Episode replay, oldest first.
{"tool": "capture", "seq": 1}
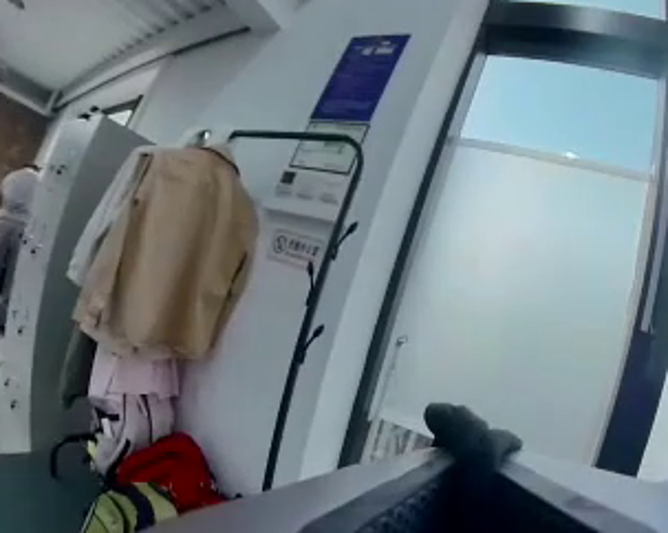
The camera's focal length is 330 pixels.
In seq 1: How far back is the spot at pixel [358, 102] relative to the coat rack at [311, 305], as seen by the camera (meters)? 0.37
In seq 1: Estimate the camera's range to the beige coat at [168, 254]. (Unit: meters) 1.19
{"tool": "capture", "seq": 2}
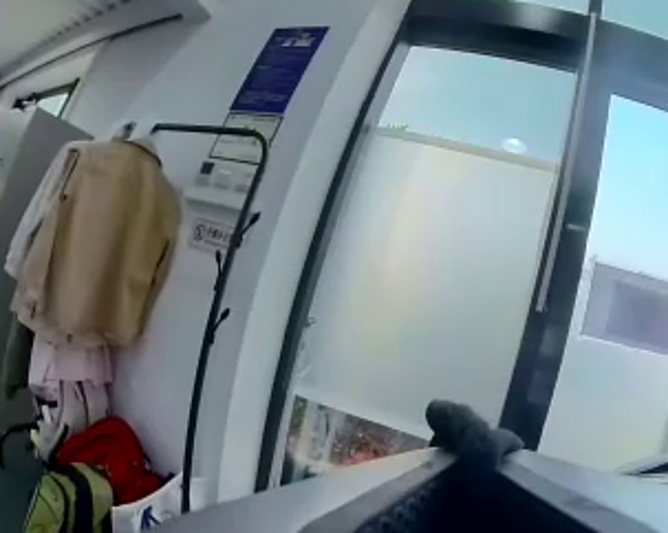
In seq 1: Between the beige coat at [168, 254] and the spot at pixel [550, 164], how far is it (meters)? 1.48
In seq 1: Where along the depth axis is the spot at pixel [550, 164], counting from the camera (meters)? 1.15
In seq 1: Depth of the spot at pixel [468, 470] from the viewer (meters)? 0.08
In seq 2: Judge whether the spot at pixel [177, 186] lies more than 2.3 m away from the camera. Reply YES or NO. NO
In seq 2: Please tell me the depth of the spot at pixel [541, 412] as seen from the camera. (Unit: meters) 0.98
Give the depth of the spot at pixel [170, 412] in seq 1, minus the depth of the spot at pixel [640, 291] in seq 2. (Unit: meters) 0.57
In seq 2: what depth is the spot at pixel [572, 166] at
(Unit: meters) 1.04
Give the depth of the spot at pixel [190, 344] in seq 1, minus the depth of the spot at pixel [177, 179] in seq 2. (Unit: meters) -0.23
